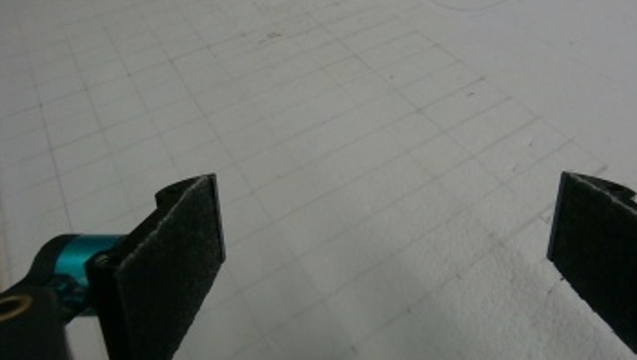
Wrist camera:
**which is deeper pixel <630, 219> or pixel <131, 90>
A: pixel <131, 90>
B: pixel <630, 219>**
A

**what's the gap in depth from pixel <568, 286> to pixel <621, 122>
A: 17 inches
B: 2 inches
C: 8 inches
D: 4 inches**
B

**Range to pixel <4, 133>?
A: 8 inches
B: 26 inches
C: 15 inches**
A

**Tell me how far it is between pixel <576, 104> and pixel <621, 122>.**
1 inch.

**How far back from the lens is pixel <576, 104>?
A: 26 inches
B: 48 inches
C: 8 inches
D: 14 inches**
C

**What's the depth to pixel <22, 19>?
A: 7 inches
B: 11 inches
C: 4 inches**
B

